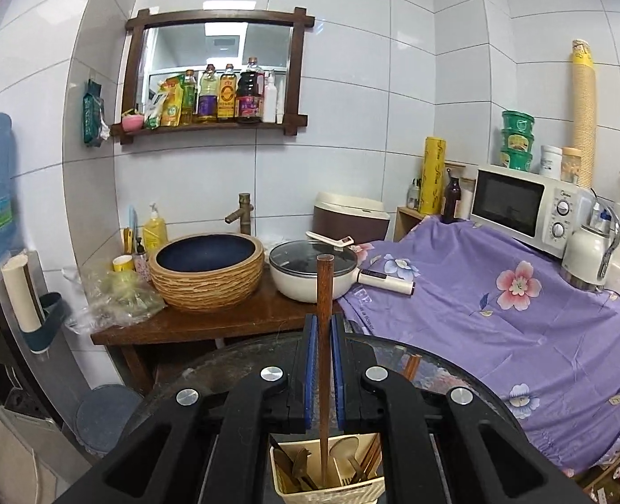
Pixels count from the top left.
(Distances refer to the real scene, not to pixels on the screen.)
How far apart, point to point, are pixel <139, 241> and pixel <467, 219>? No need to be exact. About 127 centimeters, straight-line.
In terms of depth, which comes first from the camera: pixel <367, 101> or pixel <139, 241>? I'd say pixel <139, 241>.
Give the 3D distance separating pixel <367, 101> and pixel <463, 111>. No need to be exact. It's about 45 centimeters.
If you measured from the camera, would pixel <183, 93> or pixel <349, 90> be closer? Pixel <183, 93> is closer.
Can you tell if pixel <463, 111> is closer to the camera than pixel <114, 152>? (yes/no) No
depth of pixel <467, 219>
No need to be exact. 98 centimeters from the camera.
